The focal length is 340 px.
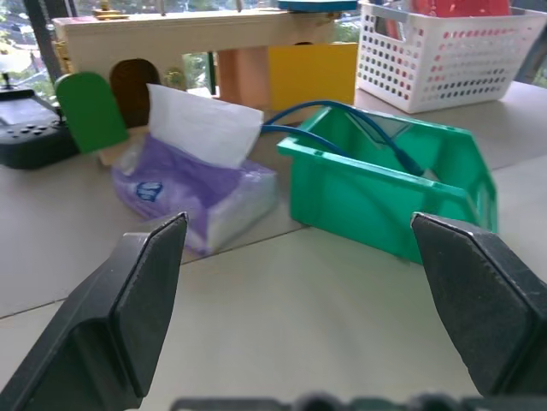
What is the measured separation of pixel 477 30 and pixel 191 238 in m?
0.49

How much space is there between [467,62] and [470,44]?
0.03m

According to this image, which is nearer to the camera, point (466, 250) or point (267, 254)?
point (466, 250)

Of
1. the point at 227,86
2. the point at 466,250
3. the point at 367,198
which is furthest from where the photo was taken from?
the point at 227,86

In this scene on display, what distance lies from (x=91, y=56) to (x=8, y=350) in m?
0.25

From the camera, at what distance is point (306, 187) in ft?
0.91

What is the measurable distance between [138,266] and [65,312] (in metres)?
0.01

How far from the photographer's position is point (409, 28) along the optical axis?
0.46 metres

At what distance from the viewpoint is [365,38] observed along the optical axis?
54.8cm

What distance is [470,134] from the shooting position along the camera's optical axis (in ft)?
0.95

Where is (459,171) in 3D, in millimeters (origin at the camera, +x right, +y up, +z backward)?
(169, 32, -304)

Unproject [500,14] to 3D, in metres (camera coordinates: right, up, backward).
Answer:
(0.331, 0.280, -0.484)

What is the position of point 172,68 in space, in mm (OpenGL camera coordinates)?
(-104, 144, -345)

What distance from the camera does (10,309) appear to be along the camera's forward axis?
232 millimetres

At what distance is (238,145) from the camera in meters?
0.27

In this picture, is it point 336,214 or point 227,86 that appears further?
point 227,86

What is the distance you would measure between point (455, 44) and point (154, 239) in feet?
1.77

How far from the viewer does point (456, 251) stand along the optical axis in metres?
0.08

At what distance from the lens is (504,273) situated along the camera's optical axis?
0.218 ft

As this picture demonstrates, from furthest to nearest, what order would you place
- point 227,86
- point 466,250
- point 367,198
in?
point 227,86 → point 367,198 → point 466,250

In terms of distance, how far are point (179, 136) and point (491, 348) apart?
0.28 metres

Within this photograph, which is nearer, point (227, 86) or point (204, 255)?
point (204, 255)

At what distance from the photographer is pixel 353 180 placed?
253 mm
